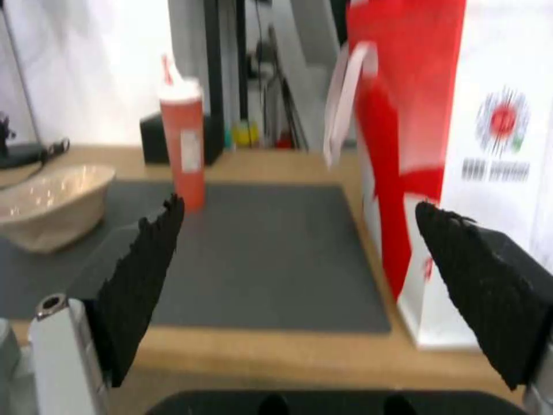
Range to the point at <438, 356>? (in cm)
31.7 cm.
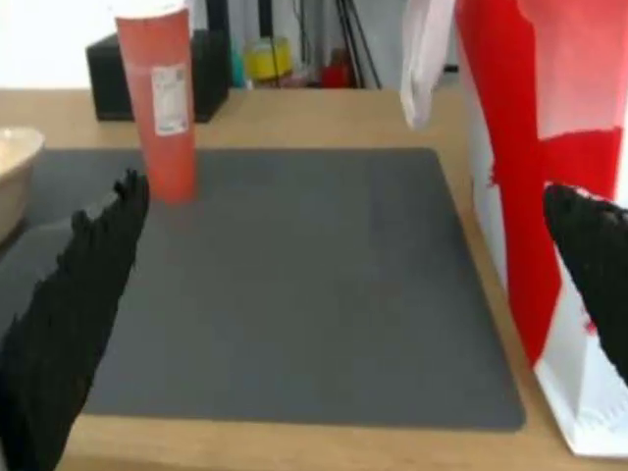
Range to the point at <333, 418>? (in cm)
34.3 cm.
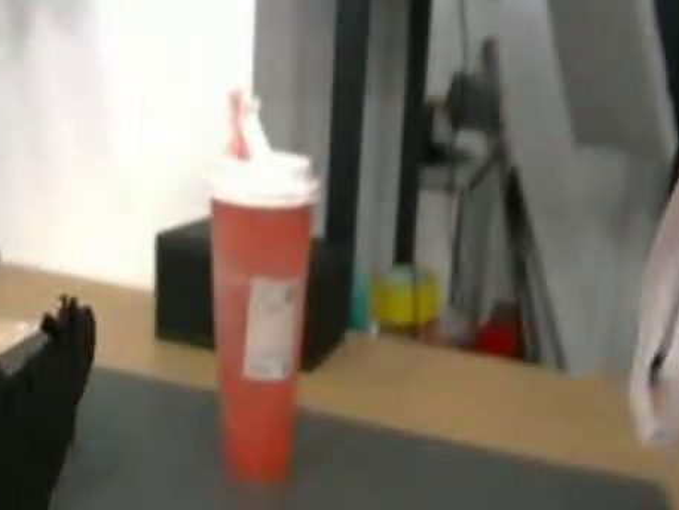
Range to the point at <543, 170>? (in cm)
305.9 cm.
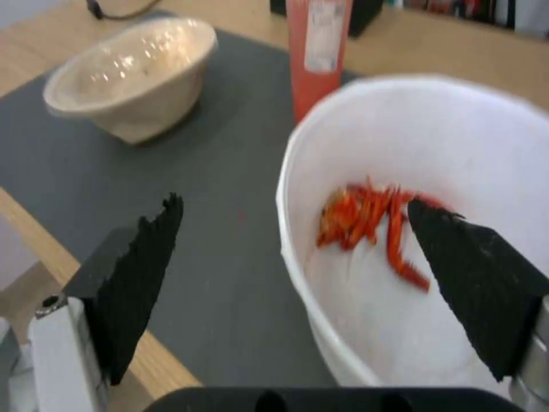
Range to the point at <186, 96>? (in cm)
35.8 cm.
